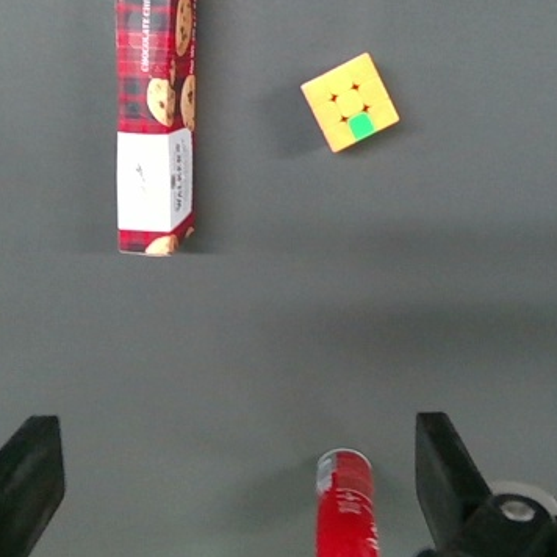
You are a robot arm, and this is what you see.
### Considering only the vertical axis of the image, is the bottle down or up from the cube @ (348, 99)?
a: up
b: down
b

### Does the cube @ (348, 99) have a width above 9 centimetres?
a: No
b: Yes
a

